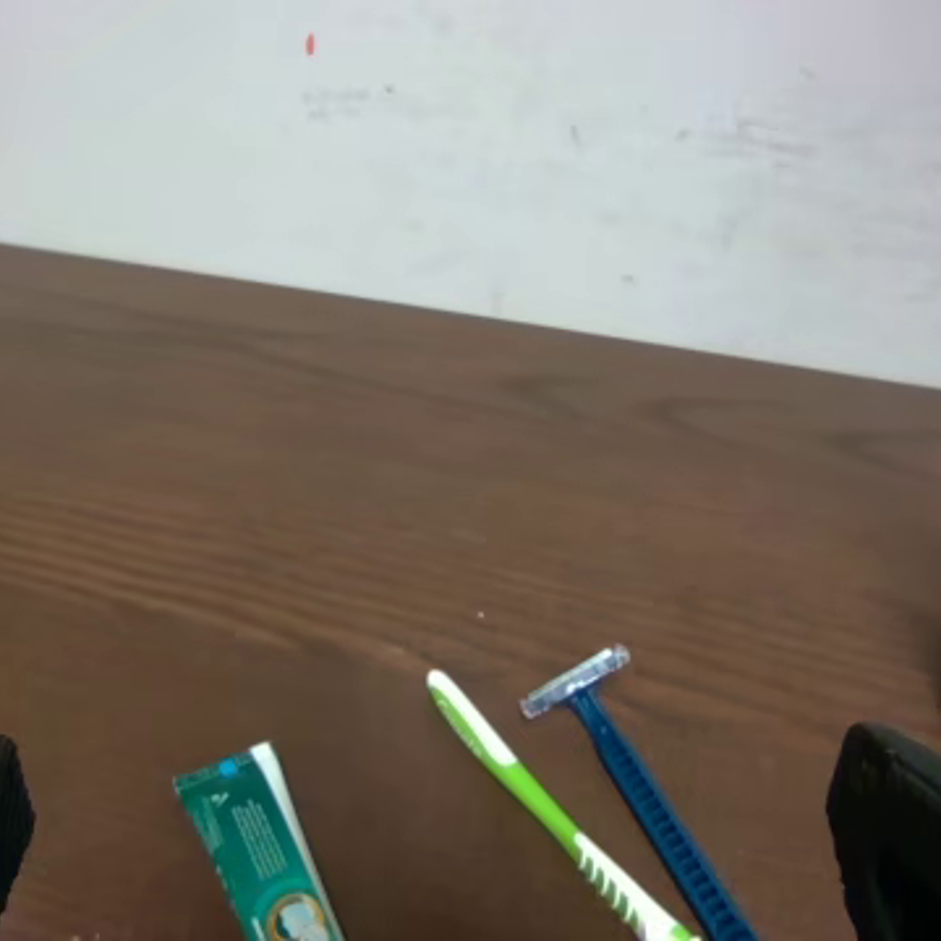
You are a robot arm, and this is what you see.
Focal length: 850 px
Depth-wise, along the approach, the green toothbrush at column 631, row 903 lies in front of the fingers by 9.4 cm.
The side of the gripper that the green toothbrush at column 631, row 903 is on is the right.
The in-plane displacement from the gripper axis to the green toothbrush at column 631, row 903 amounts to 6.5 cm right and 14.8 cm down.
